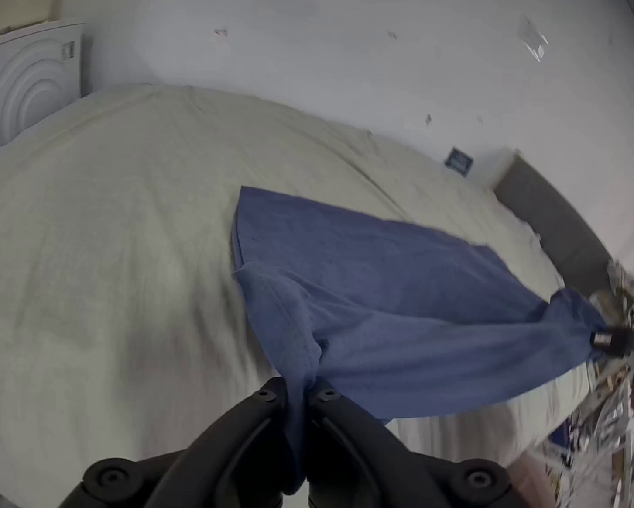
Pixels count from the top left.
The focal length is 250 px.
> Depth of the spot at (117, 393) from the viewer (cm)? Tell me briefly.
From the lens, the spot at (117, 393) is about 14.4 cm away.
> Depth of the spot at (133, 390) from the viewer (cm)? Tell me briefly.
From the lens, the spot at (133, 390) is about 15.3 cm away.
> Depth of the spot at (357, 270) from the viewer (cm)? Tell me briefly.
From the lens, the spot at (357, 270) is about 30.3 cm away.
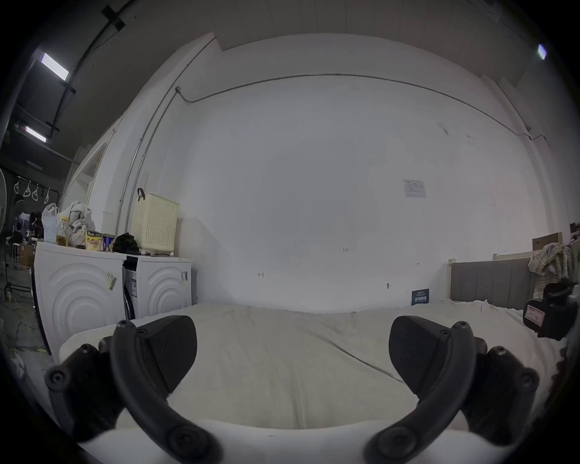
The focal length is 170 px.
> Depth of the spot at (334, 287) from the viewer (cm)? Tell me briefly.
From the lens, the spot at (334, 287) is about 119.6 cm away.
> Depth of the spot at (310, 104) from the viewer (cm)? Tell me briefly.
From the lens, the spot at (310, 104) is about 151.2 cm away.
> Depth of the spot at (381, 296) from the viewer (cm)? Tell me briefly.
From the lens, the spot at (381, 296) is about 112.6 cm away.
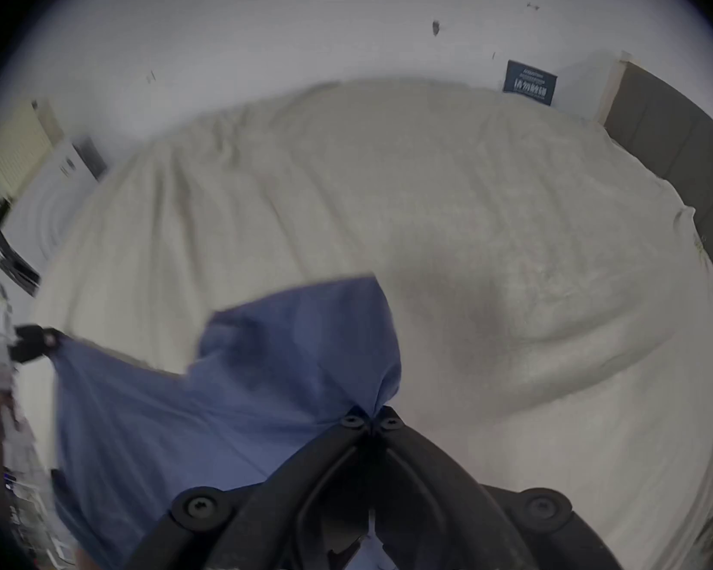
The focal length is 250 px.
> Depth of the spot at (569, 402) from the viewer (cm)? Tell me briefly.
From the lens, the spot at (569, 402) is about 11.8 cm away.
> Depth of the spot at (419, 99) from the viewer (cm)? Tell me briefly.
From the lens, the spot at (419, 99) is about 39.6 cm away.
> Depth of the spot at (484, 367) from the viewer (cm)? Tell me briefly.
From the lens, the spot at (484, 367) is about 14.4 cm away.
